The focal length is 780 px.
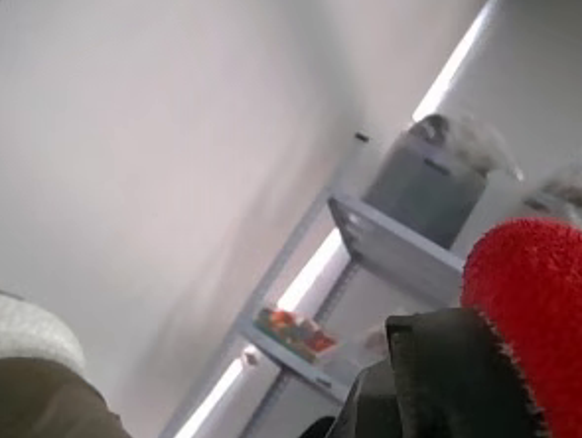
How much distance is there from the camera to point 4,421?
23.9 cm

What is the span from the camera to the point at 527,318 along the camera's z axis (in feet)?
0.210

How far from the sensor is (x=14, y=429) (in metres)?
0.238

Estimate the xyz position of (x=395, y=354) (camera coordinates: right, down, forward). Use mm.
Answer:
(10, 12, 70)

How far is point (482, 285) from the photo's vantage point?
0.072 meters

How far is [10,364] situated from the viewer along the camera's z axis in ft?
0.838

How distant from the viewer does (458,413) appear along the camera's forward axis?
6.0cm

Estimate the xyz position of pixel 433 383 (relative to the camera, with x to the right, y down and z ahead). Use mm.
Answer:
(12, 14, 64)

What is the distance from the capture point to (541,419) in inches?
2.28

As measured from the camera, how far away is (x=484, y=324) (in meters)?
0.068

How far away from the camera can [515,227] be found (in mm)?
73
